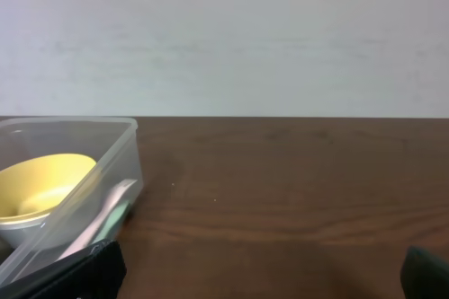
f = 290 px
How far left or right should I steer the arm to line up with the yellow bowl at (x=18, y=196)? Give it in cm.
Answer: Left 27.6 centimetres
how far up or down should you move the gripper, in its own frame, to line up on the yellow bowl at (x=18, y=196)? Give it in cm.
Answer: Down 10.3 centimetres
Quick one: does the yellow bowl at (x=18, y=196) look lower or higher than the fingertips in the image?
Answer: Higher
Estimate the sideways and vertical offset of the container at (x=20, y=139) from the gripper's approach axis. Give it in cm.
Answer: Left 30.8 centimetres / down 5.9 centimetres
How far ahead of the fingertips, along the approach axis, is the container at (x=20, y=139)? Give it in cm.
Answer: ~27.5 centimetres
